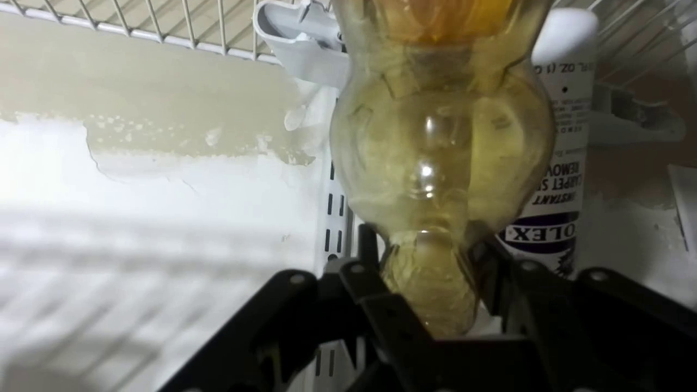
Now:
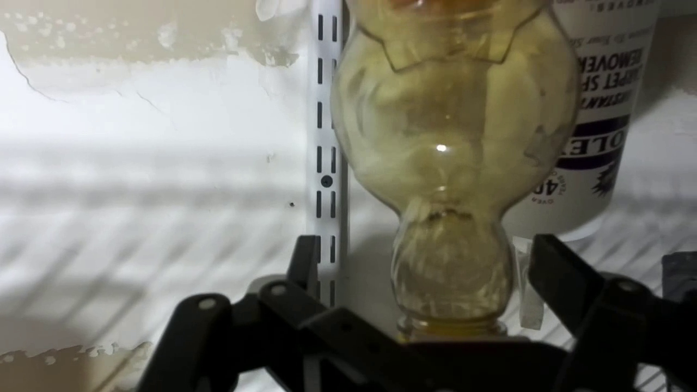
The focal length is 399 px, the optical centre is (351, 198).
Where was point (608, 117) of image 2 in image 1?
[560, 212]
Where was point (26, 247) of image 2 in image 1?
[63, 304]
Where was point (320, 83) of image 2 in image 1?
[332, 179]
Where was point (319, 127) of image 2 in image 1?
[329, 214]
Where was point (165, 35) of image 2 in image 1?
[211, 137]
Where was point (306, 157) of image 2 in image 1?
[316, 238]
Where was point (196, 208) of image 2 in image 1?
[216, 278]
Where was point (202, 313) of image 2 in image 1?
on the gripper
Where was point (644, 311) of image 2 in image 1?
on the gripper
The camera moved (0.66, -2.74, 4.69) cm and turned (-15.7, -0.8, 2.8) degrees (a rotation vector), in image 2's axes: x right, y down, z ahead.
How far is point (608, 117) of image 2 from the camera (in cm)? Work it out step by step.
In image 1: (560, 212)
Lens distortion: small
With the camera's turn undone = (560, 212) rotated by (15.7, 0.8, -2.8) degrees = (572, 90)
Shift in x = 572 - 608 = -36 px
Pixels from centre = 572 - 351 = 221 px
Depth = (focal length * move right - pixels from centre * move ahead) / shift = (399 * 0.66 - 221 * 4.69) / (-36) = (263.34 - 1036.49) / (-36) = -773.15 / (-36) = 21.5 cm
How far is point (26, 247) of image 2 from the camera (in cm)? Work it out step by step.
In image 1: (63, 304)
Lens distortion: small
With the camera's turn undone = (63, 304) rotated by (15.7, 0.8, -2.8) degrees = (85, 205)
Shift in x = 85 - 26 = 59 px
Pixels from centre = 85 - 351 = -266 px
Depth = (focal length * move right - pixels from centre * move ahead) / shift = (399 * 0.66 - (-266) * 4.69) / 59 = (263.34 - (-1247.54)) / 59 = 1510.88 / 59 = 25.6 cm
